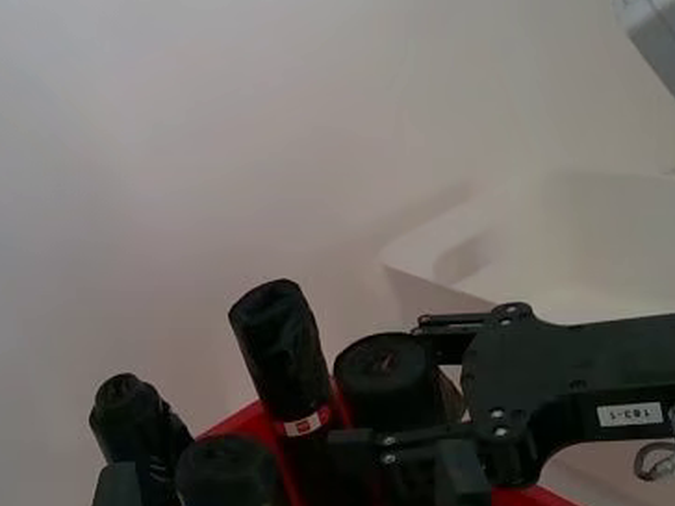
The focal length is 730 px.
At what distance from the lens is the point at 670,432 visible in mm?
269

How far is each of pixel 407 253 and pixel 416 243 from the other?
0.01 m

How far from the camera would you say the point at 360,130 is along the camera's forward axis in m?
0.61

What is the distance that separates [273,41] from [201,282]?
7.55 inches

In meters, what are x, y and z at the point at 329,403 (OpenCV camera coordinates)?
(-0.006, 0.087, 0.428)

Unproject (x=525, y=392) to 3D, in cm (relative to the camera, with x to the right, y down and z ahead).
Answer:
(6.9, 5.1, 27.9)

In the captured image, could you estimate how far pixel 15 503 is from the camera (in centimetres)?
49.7

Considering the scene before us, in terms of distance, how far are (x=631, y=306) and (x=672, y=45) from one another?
0.42 meters

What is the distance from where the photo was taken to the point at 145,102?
501 millimetres

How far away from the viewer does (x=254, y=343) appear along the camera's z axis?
39.4 centimetres

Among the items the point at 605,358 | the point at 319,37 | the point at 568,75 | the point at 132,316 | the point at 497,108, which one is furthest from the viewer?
the point at 568,75

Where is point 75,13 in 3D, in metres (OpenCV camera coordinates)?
(-0.173, -0.158, 0.461)

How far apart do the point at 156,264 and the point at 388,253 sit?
176 millimetres

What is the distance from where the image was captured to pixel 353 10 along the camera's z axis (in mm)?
587

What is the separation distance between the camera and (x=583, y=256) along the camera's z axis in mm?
630

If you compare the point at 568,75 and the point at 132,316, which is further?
the point at 568,75

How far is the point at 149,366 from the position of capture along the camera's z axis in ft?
1.77

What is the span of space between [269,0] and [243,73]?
0.06m

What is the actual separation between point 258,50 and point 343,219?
159 millimetres

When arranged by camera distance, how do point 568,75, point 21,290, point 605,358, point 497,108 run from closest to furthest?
1. point 605,358
2. point 21,290
3. point 497,108
4. point 568,75

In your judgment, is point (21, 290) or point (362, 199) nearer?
point (21, 290)

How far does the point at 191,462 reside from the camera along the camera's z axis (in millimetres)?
284
